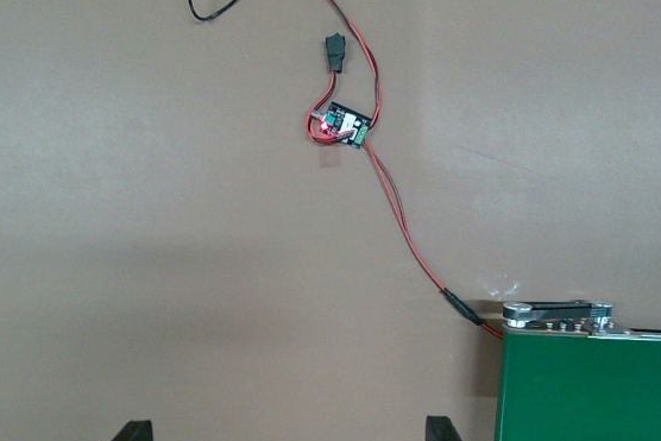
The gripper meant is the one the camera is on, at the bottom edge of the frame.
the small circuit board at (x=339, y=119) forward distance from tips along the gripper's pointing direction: 0.35 m.
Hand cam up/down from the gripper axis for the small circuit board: Up.
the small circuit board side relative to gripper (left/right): Right.
